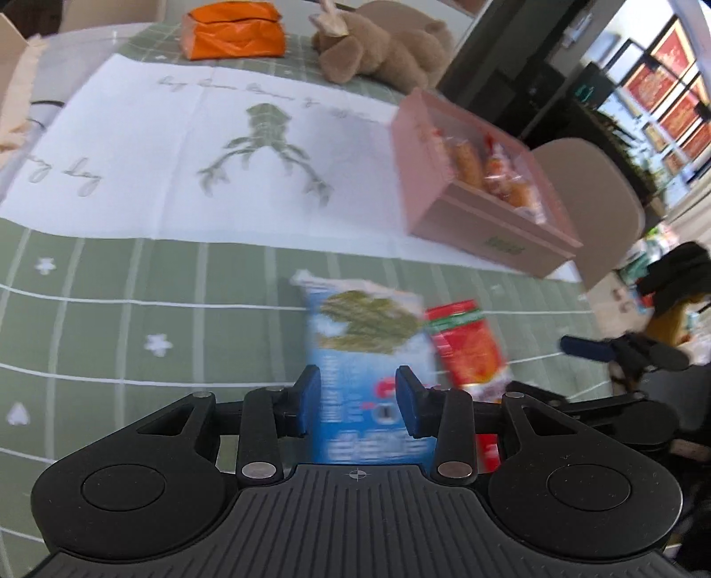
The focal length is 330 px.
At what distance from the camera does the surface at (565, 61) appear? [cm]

Its depth is about 150.4 cm.

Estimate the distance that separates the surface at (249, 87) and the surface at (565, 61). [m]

I get 2.367 m.

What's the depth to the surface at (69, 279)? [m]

I'd say 0.153 m.

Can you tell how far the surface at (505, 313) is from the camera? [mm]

About 295 mm from the camera.

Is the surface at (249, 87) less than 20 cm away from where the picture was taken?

No.

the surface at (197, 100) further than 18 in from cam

No.

